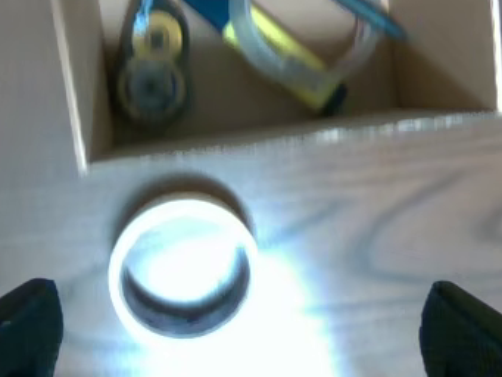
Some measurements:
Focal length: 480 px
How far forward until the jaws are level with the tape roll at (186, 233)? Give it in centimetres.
Approximately 18 cm
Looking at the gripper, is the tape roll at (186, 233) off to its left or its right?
Left
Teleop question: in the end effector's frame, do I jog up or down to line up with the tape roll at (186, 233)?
Down
